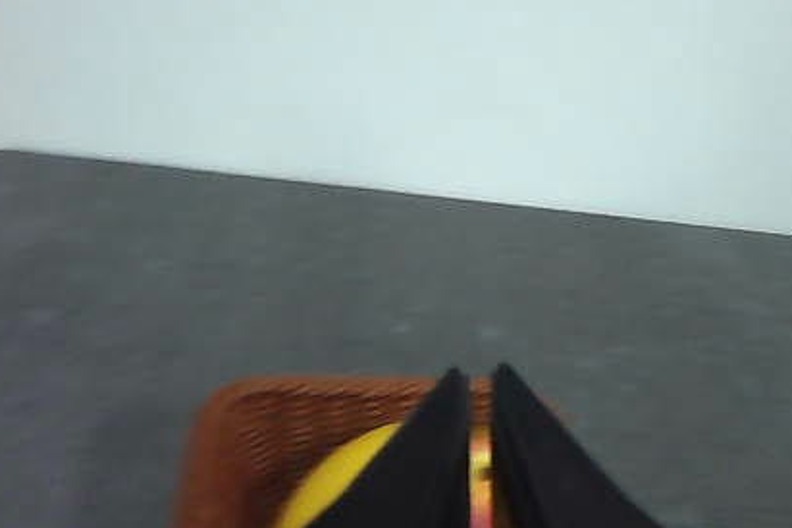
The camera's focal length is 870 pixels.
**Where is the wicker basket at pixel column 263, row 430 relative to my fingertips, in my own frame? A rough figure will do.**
left by 11 cm, then down by 21 cm, then forward by 28 cm

